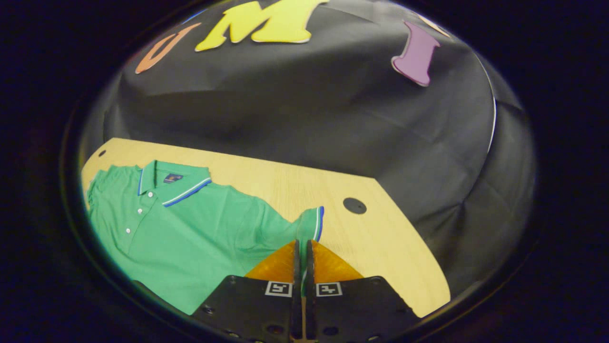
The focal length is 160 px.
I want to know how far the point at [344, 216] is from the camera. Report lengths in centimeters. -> Close to 26.8 centimeters.
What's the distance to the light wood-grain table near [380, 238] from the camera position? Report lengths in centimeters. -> The depth is 22.9 centimeters.
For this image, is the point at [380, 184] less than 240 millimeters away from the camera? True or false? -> false
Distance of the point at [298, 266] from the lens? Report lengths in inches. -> 3.5 inches from the camera.
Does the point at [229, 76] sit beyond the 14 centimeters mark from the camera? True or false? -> true
